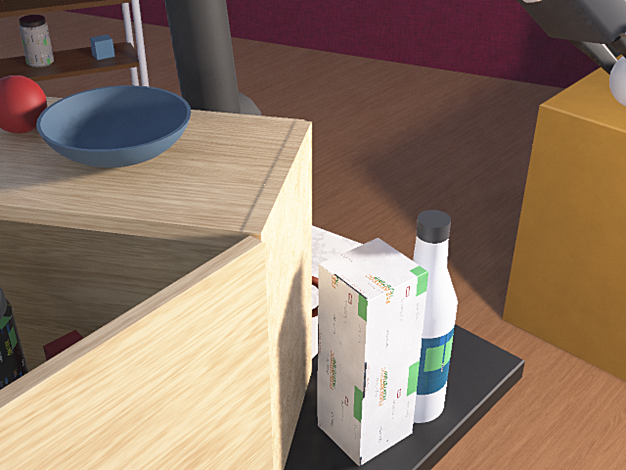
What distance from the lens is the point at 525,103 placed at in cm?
337.2

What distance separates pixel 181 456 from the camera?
577mm

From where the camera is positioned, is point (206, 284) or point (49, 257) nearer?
point (206, 284)

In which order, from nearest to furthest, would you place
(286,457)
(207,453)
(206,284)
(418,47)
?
1. (206,284)
2. (207,453)
3. (286,457)
4. (418,47)

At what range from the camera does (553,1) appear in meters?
0.719

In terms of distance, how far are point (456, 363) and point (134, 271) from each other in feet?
1.214

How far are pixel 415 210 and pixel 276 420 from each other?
79.19 inches

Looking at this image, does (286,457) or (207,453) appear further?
(286,457)

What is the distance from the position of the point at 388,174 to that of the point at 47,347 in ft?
6.961

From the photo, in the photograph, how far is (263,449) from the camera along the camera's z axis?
0.667 m

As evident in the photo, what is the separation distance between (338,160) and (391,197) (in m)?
0.316

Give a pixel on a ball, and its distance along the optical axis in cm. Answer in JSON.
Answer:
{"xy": [20, 104], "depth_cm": 66.6}

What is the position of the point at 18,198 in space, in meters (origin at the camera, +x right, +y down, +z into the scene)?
(-0.224, -0.028, 0.607)

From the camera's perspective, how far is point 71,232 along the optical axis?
84.3cm

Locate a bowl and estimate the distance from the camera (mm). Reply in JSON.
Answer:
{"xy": [114, 124], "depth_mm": 697}

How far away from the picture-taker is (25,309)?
3.020ft

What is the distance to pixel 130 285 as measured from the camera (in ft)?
2.847

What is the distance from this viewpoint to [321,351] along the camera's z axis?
0.761 meters

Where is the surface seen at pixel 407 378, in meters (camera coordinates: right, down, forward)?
(0.090, 0.136, 0.760)
